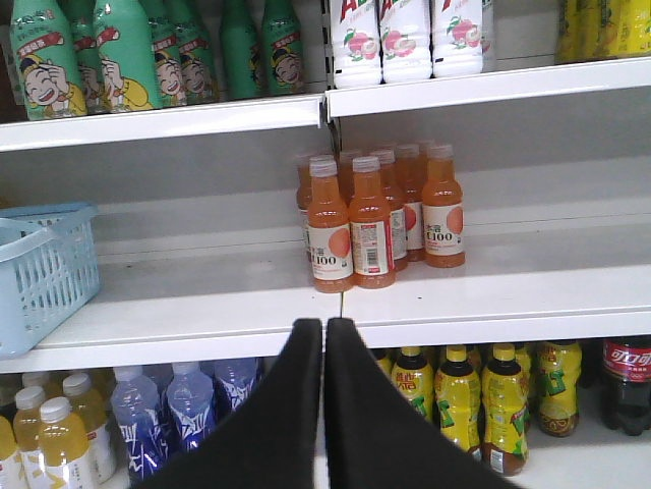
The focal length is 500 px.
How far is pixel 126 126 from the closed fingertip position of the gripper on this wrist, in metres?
0.544

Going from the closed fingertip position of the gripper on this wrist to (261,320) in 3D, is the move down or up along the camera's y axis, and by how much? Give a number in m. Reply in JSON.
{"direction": "down", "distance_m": 0.097}

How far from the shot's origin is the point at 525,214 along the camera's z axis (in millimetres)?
949

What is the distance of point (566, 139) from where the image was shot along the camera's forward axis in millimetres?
911

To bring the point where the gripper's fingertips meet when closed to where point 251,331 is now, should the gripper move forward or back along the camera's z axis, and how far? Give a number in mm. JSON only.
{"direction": "forward", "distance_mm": 558}

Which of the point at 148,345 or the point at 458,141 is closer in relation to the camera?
the point at 148,345

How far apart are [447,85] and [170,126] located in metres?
0.318

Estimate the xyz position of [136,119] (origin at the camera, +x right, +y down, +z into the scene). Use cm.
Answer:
(-21.5, -12.7, 58.7)

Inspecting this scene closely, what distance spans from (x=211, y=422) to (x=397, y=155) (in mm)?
526

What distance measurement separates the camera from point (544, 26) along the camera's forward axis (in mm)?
852

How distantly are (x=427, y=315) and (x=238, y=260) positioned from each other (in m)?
0.423

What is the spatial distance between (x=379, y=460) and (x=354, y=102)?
534 mm

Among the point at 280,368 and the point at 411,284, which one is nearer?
the point at 280,368

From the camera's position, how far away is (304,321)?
0.369ft

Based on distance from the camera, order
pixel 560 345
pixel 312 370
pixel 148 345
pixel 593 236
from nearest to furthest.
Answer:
pixel 312 370 < pixel 148 345 < pixel 560 345 < pixel 593 236

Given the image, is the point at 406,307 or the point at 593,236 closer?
the point at 406,307

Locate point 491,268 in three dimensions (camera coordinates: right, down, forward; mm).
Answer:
(267, 62, 797)

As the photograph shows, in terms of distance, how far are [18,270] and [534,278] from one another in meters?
0.705

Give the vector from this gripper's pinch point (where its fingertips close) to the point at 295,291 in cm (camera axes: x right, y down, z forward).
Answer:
(-4.3, 6.8, 66.4)

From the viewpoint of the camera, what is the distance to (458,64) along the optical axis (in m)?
0.632

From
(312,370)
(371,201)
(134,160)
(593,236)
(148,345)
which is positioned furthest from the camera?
(134,160)

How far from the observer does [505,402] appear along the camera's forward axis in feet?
2.420

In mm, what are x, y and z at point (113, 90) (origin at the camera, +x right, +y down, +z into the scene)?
(-257, -171, 623)

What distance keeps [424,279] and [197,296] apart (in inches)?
14.17

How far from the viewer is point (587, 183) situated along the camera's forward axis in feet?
3.045

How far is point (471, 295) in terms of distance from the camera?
0.709 m

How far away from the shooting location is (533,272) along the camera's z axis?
76.4 cm
